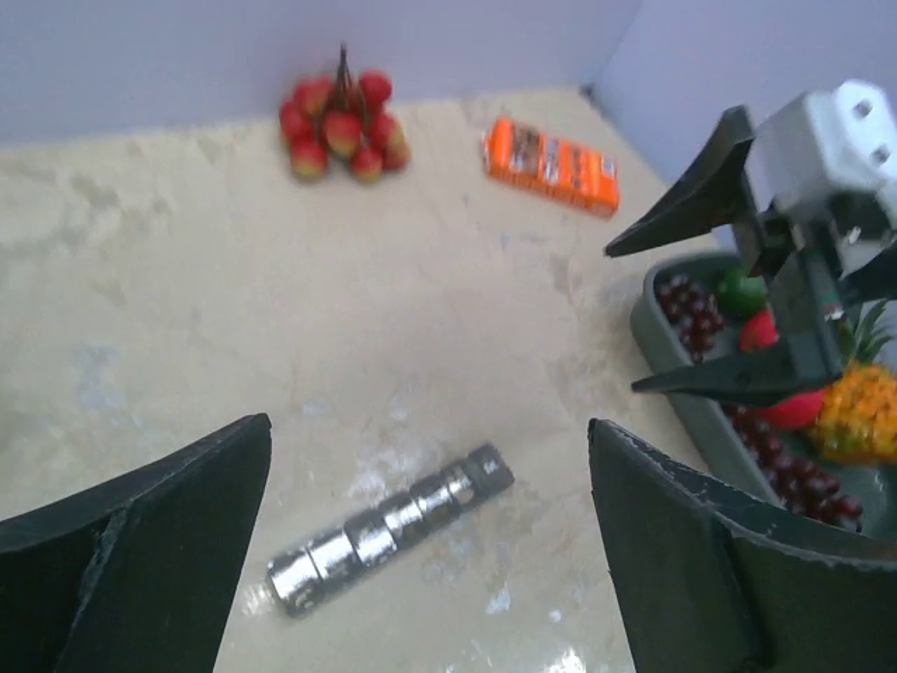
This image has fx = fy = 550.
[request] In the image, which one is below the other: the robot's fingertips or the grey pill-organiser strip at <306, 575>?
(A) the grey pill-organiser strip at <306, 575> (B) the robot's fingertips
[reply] A
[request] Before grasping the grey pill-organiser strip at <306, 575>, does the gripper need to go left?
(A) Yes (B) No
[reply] A
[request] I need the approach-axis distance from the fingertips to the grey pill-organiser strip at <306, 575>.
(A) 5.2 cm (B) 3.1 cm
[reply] A
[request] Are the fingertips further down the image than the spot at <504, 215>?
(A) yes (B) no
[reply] A
